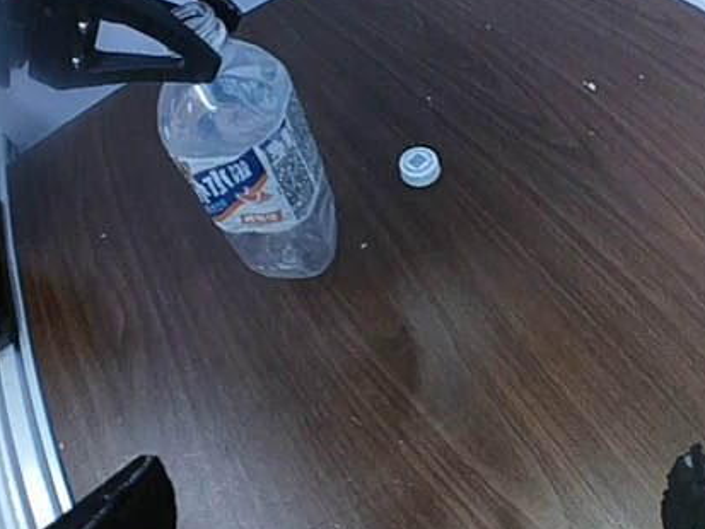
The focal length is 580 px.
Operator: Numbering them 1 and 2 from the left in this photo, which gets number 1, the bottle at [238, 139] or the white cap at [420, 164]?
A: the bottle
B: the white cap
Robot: A: the bottle
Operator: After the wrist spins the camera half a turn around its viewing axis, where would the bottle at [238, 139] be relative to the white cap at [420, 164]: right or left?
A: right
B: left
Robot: A: right
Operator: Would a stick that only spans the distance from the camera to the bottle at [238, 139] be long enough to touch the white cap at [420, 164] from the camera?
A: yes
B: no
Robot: B: no
